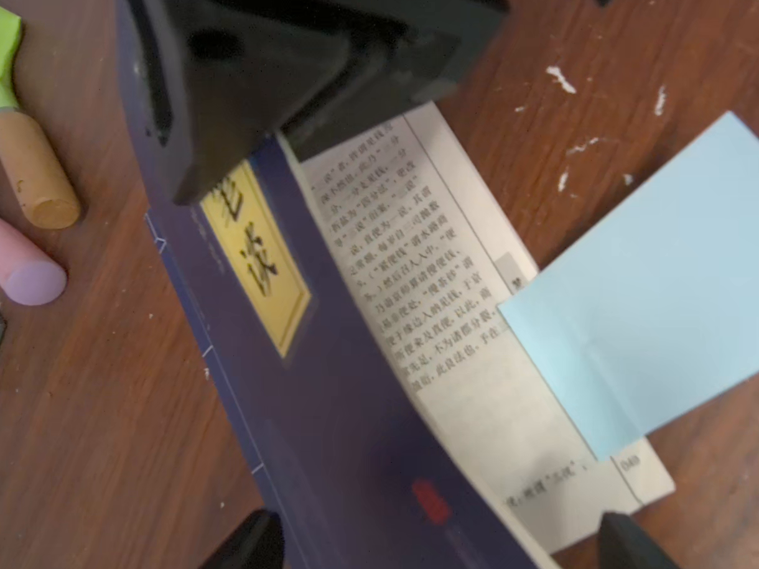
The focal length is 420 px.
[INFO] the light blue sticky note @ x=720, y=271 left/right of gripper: Right
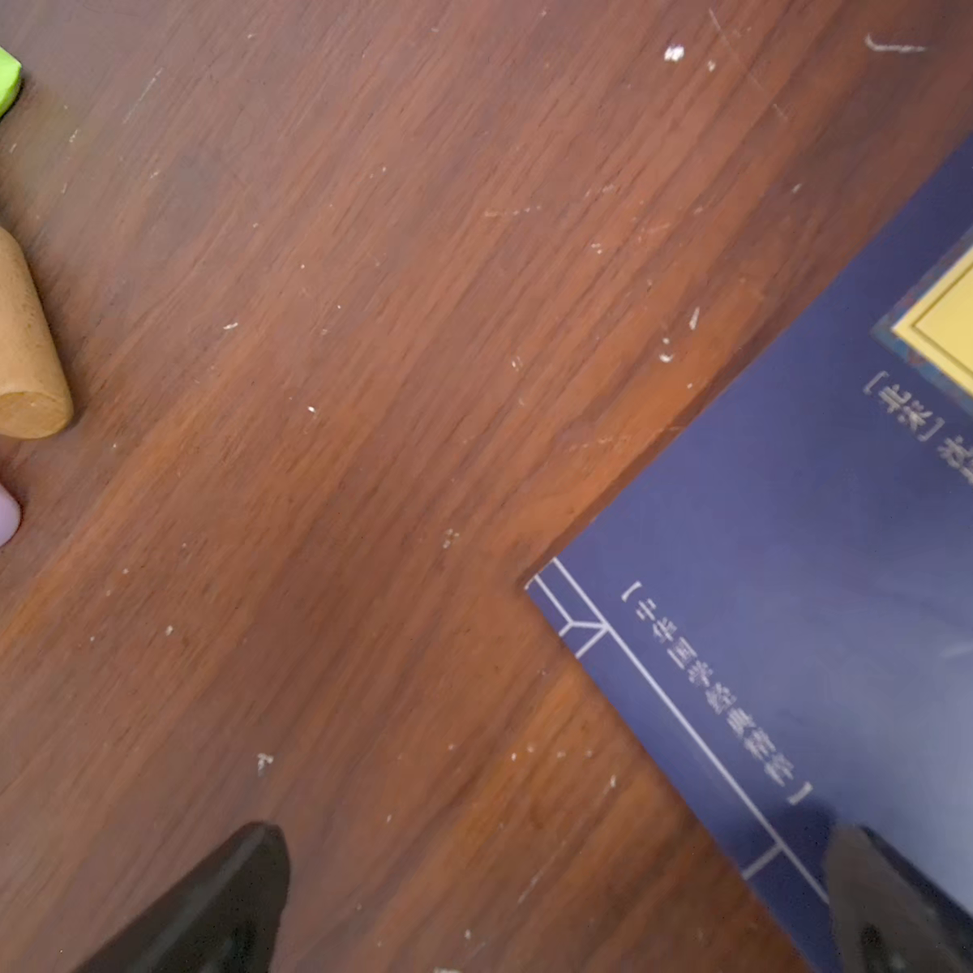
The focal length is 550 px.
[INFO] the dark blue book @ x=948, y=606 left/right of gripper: Right
